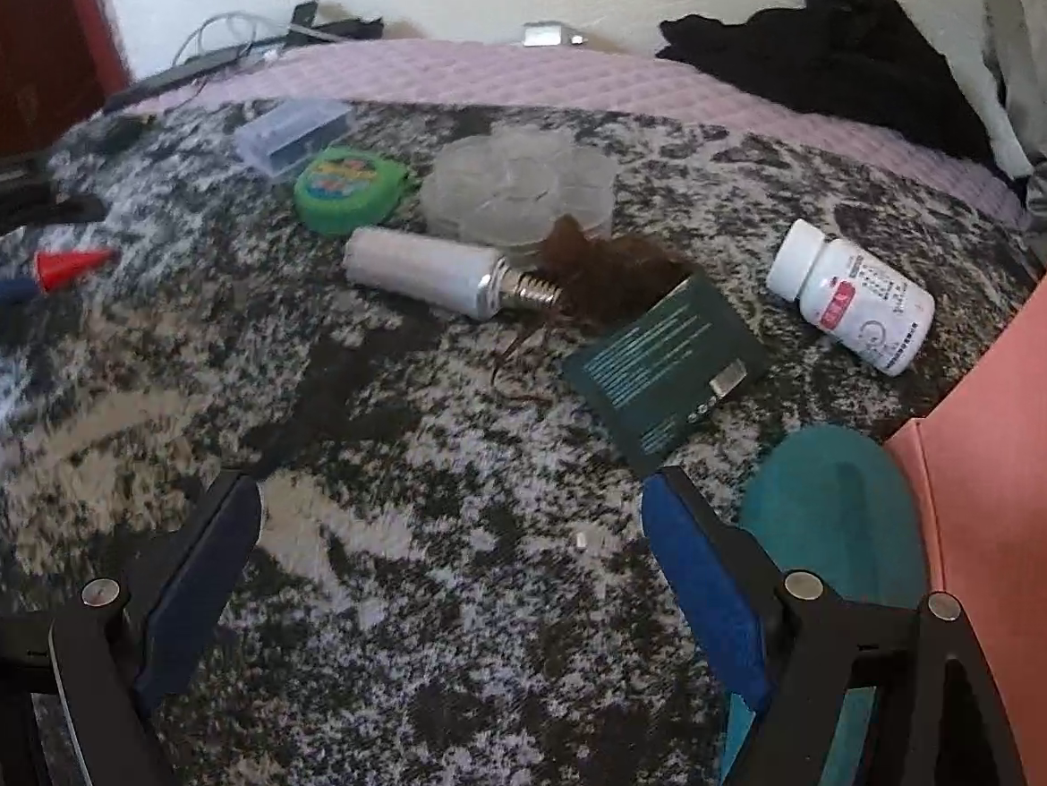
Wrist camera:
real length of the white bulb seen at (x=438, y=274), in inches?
~4.0 in
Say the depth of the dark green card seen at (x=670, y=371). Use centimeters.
~20.5 cm
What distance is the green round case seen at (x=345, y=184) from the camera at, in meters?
~0.294 m
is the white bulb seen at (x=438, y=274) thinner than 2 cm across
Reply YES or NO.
NO
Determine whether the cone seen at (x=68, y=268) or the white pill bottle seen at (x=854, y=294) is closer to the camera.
the white pill bottle
